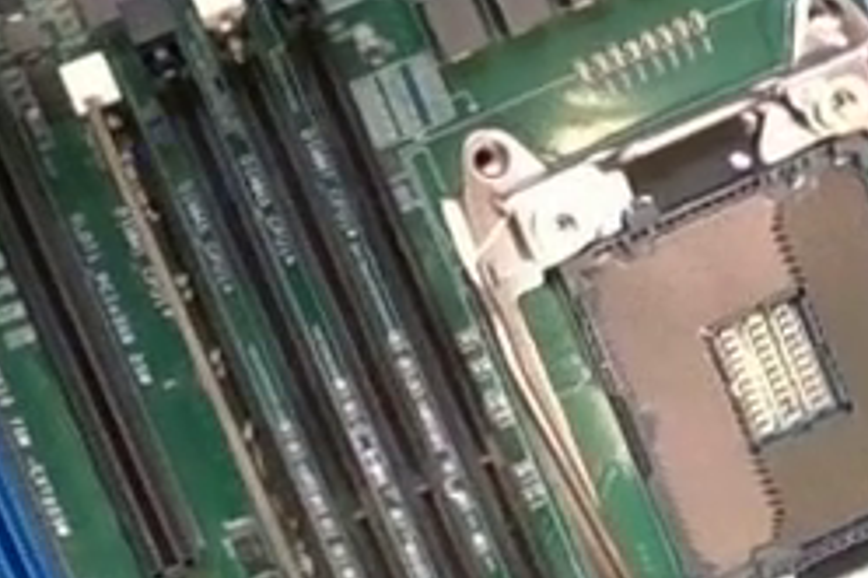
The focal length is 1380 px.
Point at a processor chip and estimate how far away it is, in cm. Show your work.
Pixel: (775, 376)
Opposite edges: (705, 202), (849, 548)
Size in pixels = sqrt((849 - 705)^2 + (548 - 202)^2) = 375 px
Actual size: about 5.8 cm
Depth = focal length * actual size / size in pixels = 1380 * 5.8 / 375 = 21.3 cm
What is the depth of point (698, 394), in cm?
21.2
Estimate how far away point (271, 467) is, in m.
0.208
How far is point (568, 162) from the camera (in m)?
0.212
